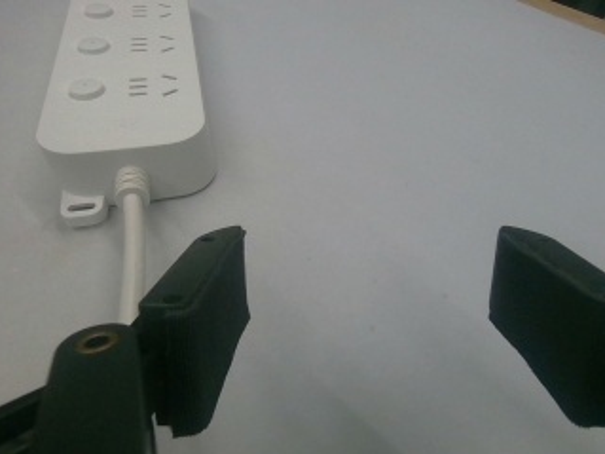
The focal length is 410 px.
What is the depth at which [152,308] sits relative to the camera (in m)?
0.069

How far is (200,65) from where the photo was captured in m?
0.278

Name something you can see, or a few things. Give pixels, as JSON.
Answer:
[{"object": "cord", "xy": [131, 251]}]

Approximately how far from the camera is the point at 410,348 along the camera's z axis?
15.3 cm

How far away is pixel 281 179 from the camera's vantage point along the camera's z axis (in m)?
0.210

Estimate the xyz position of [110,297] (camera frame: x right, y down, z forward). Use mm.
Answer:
(-73, 27, 161)

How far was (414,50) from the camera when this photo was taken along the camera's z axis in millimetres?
316

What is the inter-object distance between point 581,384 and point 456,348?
0.087 m

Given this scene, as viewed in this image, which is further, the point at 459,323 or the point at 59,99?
the point at 59,99

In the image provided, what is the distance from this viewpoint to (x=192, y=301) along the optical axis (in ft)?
0.233

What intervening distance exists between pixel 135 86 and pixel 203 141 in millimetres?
47

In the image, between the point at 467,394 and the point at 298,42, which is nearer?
the point at 467,394

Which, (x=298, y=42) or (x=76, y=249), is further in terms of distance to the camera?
(x=298, y=42)

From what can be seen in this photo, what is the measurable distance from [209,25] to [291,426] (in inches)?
11.53

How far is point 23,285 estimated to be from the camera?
0.531 ft

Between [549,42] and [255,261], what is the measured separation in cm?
33.4

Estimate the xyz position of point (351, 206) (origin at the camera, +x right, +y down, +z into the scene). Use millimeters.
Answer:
(24, -10, 200)

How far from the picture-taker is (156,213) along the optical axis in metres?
0.190
